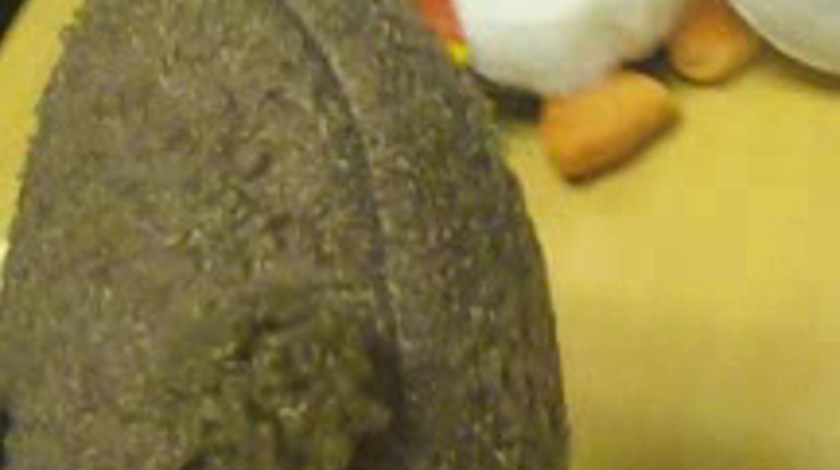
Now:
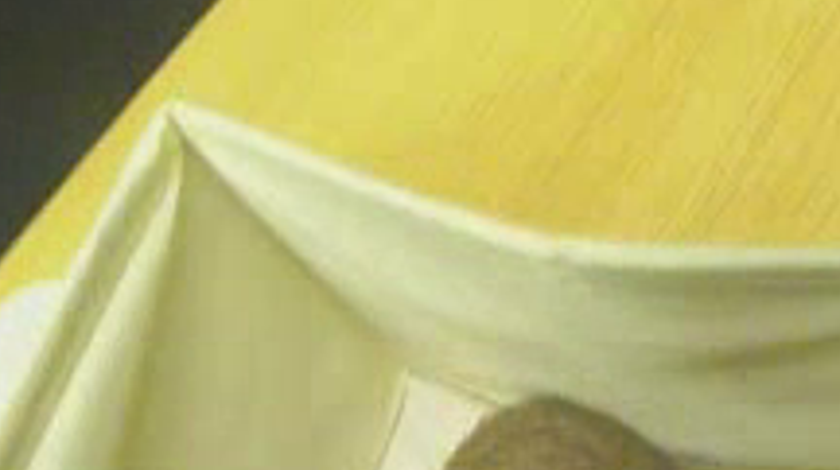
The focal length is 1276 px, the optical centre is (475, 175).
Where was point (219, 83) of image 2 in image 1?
out of view
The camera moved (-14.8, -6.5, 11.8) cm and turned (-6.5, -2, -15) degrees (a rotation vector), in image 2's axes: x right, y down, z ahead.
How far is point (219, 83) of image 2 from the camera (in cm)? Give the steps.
Match in image 1: out of view, so can't triangulate
Depth: about 53.4 cm
